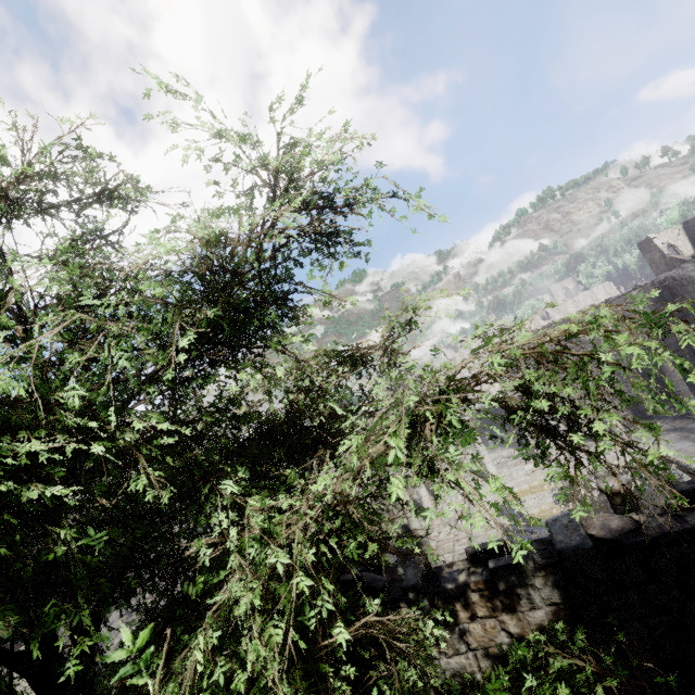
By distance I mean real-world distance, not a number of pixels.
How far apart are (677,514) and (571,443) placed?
13.3ft

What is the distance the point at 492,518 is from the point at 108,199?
495cm

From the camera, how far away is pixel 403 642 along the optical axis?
450 centimetres

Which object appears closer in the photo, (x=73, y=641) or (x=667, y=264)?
(x=73, y=641)

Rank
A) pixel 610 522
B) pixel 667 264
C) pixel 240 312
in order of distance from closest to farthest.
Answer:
pixel 240 312 → pixel 610 522 → pixel 667 264

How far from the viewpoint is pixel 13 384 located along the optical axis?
6.70ft

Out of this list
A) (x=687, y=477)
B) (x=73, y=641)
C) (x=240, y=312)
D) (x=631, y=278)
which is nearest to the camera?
(x=240, y=312)

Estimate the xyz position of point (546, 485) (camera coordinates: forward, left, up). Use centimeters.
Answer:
(1717, -985, -684)

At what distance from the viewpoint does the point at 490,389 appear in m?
65.0

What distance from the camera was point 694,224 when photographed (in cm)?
3800

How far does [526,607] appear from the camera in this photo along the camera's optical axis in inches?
200

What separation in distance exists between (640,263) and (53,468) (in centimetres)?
9370

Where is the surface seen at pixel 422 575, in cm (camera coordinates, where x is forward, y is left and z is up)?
(572, -124, -374)

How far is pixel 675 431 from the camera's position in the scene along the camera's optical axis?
17.1 meters

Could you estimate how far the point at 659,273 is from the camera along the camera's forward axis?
3797cm

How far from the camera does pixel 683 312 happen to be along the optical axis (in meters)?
19.7

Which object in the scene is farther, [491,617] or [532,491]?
[532,491]

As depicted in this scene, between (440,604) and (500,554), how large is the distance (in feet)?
4.04

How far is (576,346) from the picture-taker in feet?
71.8

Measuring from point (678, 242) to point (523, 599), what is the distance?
50630 mm

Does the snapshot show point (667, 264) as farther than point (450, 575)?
Yes

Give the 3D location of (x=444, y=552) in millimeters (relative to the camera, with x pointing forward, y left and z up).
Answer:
(15531, -4344, -9149)

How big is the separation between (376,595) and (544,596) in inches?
105
